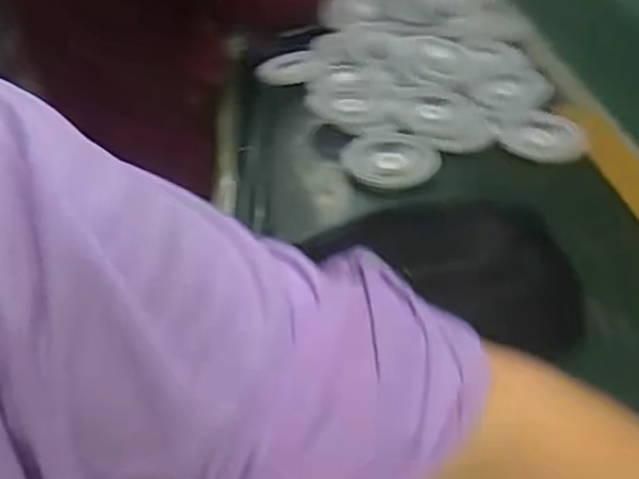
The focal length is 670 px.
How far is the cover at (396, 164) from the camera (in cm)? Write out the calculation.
Edges: (339, 160), (441, 160)
True size ≈ 10.5 cm
Apparent size = 441 − 339 = 102 px
Distance from the camera = focal length × true size ÷ apparent size = 670 × 10.5 ÷ 102 = 69.0 cm
